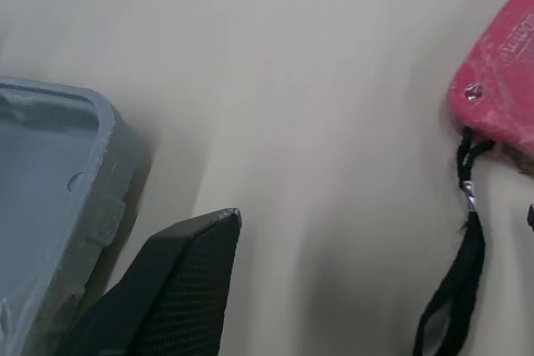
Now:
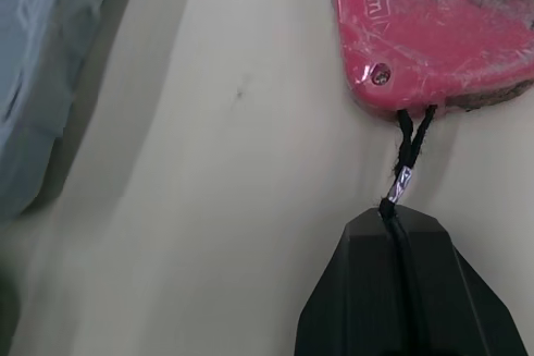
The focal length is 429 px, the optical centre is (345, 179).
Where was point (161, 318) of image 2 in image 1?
out of view
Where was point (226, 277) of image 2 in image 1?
out of view
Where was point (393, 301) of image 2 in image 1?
on the gripper
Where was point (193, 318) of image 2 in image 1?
out of view
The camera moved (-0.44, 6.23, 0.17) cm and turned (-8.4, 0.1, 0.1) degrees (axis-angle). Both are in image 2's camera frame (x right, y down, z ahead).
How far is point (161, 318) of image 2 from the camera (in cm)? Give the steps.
Match in image 1: out of view, so can't triangulate
Depth by eye ≈ 9.7 cm
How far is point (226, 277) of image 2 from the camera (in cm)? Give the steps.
Match in image 1: out of view, so can't triangulate
Depth by eye ≈ 9.8 cm
